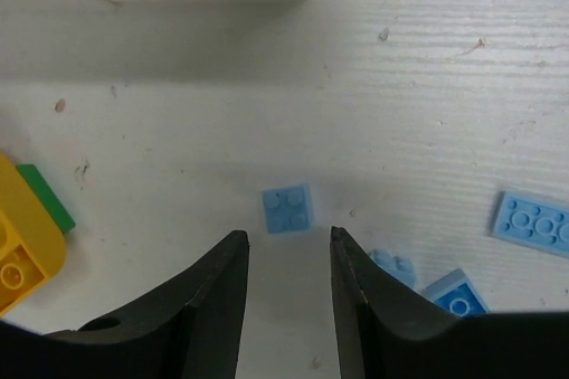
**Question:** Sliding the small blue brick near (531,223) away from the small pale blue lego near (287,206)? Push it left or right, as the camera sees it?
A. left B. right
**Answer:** B

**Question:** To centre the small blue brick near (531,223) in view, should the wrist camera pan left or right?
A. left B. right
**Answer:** B

